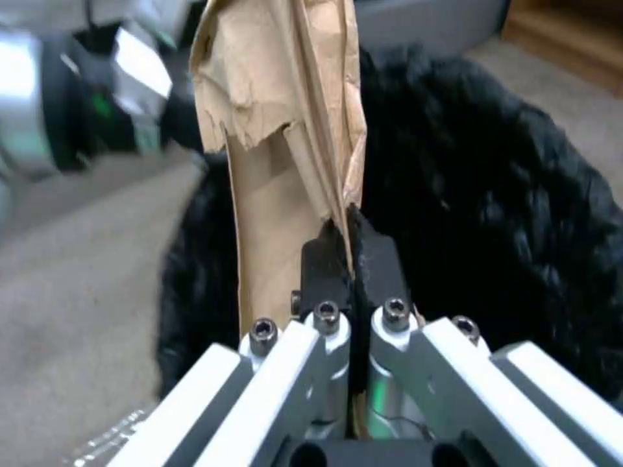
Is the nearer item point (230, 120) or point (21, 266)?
point (230, 120)

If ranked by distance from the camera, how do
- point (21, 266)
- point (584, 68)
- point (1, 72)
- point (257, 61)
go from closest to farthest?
point (257, 61), point (1, 72), point (21, 266), point (584, 68)

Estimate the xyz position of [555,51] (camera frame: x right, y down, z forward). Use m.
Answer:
(0.788, -0.445, 1.019)

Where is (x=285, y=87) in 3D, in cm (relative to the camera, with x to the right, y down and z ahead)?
(-1.1, -4.3, 12.3)

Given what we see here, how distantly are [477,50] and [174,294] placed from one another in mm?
1254

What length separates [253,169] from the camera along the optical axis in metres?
0.147

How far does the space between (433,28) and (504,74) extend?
266 mm

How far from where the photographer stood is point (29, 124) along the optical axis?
189 mm

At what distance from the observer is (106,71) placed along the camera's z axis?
19.8 centimetres

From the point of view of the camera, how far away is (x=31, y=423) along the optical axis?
486mm

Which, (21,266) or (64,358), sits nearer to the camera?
(64,358)

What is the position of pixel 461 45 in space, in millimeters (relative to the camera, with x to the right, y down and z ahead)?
(512, -487, 1081)

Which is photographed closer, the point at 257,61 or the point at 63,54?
the point at 257,61

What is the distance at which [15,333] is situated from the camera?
569 mm

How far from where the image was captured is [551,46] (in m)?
1.027

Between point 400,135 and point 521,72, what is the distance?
1.047m

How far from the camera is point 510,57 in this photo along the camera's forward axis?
1.082 meters

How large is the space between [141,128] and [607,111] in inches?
46.45

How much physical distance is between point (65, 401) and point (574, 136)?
120.0 cm

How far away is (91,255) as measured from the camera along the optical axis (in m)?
0.659

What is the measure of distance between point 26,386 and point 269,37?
2.123 ft

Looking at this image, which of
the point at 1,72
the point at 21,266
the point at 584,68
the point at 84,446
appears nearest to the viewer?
the point at 1,72

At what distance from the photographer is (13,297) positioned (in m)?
0.613
